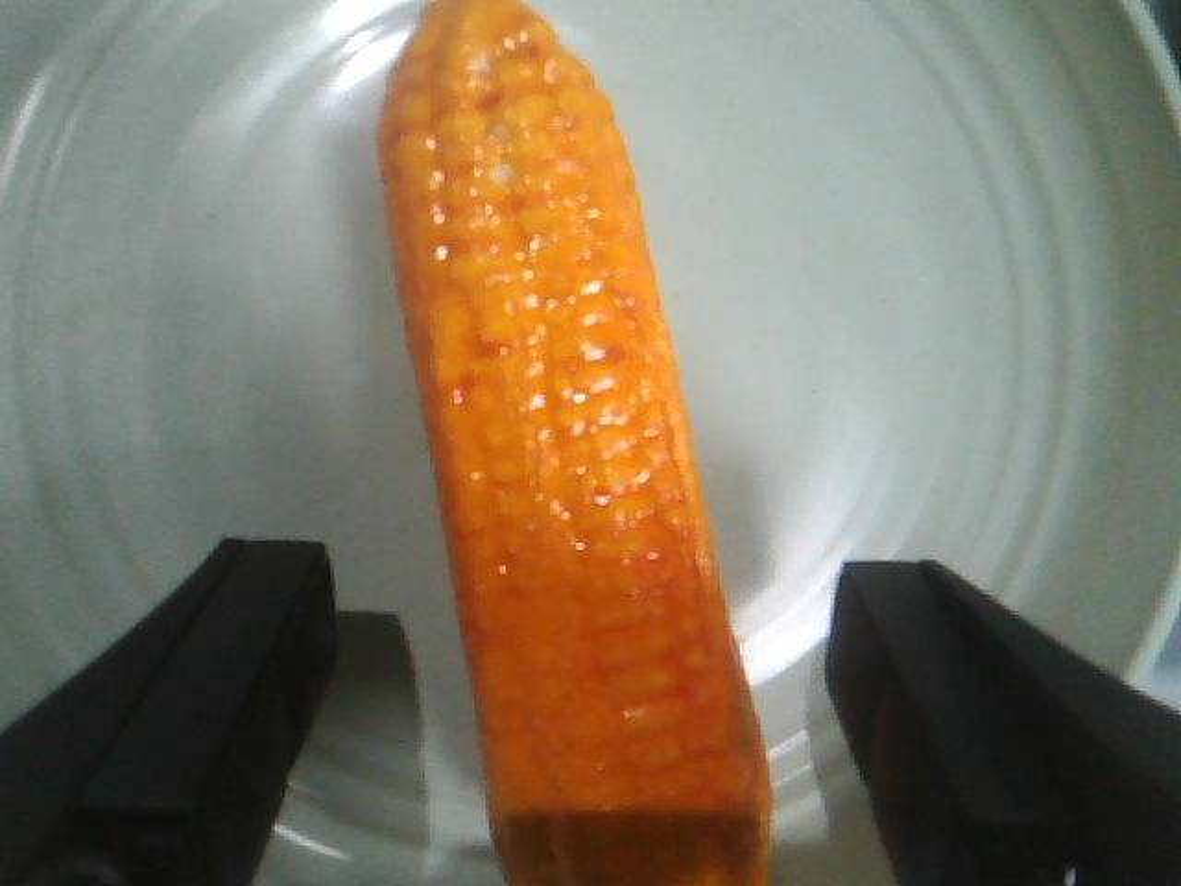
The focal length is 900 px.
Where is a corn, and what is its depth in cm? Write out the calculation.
Location: (624, 761)
Edge pixels: (435, 469), (686, 426)
Apparent size = √((686 - 435)² + (469 - 426)²) = 255 px
Real size ≈ 3.3 cm
Distance from the camera = focal length × real size / apparent size = 900 × 3.3 / 255 = 11.6 cm
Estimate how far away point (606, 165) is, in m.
0.116
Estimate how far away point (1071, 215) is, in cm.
15.3
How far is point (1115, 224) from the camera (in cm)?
14.9
